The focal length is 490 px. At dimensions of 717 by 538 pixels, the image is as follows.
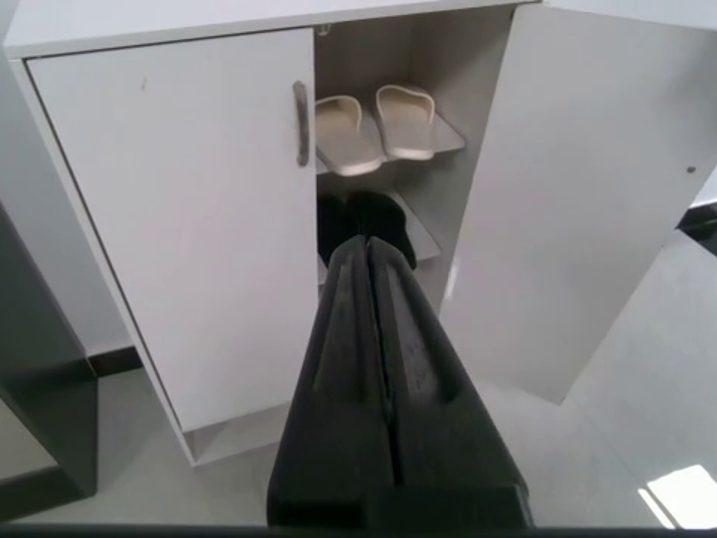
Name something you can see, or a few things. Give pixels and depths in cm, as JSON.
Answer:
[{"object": "black slippers", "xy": [383, 221], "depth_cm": 84.9}]

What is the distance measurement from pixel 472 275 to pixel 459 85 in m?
0.277

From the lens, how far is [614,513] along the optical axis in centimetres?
93.0

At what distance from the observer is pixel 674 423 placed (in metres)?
1.055

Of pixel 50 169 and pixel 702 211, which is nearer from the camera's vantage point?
pixel 50 169

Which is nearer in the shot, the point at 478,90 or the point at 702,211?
the point at 478,90

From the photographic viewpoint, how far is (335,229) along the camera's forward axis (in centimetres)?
82.5

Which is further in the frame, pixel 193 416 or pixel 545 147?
pixel 193 416

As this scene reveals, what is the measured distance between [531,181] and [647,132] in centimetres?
13.3

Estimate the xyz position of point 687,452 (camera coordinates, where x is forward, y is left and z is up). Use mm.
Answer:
(1020, -653, -365)

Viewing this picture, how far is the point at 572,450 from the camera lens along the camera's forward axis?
99.5cm

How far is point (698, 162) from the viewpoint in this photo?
54.5cm

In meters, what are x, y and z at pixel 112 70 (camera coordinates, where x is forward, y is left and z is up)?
(0.393, 0.202, 0.162)

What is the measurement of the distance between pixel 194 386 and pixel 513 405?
0.658 meters

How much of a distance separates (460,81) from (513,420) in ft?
2.251

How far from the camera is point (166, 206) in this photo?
0.497 metres

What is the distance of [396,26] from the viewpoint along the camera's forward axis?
0.760 meters

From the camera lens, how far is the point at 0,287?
657 millimetres
